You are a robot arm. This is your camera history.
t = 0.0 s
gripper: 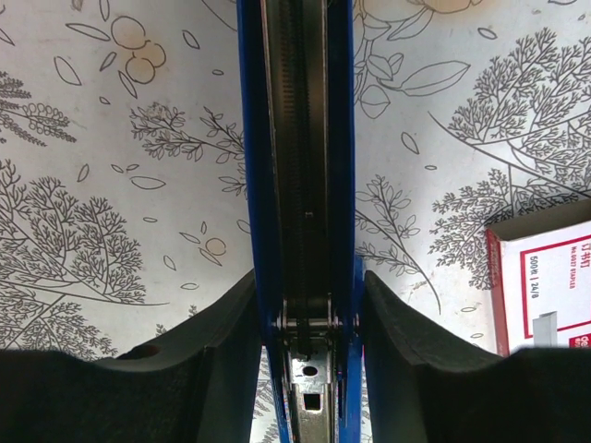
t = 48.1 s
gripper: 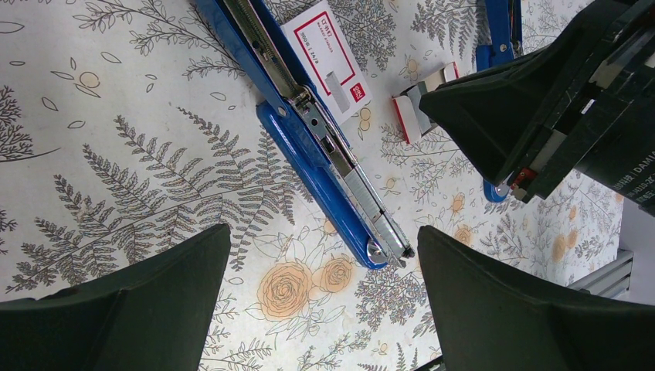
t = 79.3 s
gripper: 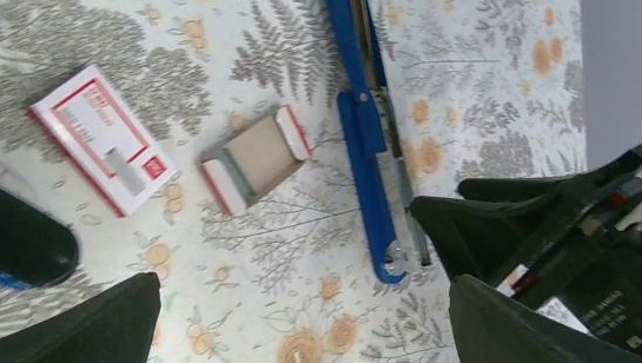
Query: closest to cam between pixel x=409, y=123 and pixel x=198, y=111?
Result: Pixel x=198, y=111
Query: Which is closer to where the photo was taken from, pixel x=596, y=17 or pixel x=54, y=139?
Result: Pixel x=54, y=139
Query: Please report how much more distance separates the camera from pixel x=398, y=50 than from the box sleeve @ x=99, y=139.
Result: 170 mm
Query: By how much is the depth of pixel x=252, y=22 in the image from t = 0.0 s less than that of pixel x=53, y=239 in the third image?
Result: 114 mm
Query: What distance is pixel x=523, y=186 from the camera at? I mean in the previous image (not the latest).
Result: 179 mm
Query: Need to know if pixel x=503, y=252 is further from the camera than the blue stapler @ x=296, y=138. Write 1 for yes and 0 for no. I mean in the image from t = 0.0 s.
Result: 1
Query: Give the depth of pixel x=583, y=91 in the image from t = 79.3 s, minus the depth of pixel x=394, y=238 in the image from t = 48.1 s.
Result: 470 mm
